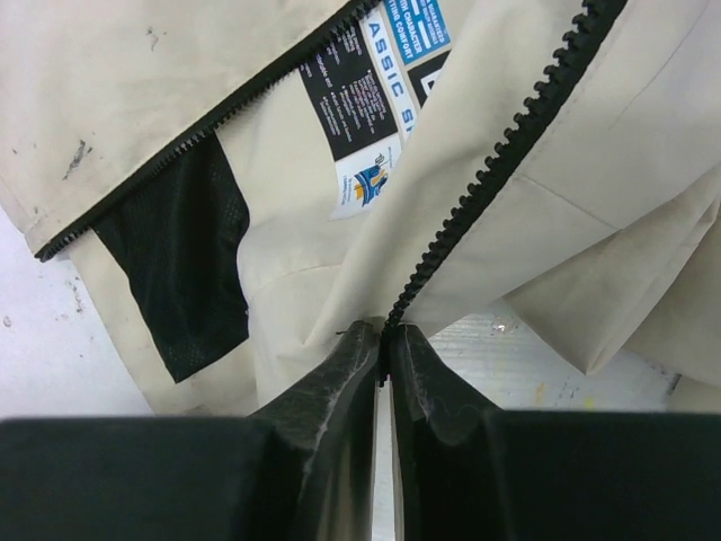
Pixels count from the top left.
If I'm looking through this camera, how far away is the black toothed zipper near (493, 169)? Use inches. Leave out the unit. -> 4.6
If I'm looking through this camera, how far away is the point at (170, 175)? Use inches. Leave out the unit. -> 9.3
If I'm looking through this camera, how far away is the point at (625, 120)? Use inches. Leave out the unit. -> 4.2
If I'm looking through this camera, how far away is the point at (185, 187)? Use inches. Leave out the unit. -> 9.3
If I'm looking through this camera, how far away is the point at (49, 143)? Use inches. Leave out the unit. -> 9.6
If I'm looking through this camera, how far away is the point at (543, 281)? Use inches. Leave out the unit. -> 5.8
Tell me how far into the scene the point at (374, 274) sits, measured from the camera. Use inches. Leave out the unit. -> 5.7
what is distance of the point at (709, 317) to the camera
Use inches. Leave out the unit. -> 6.7
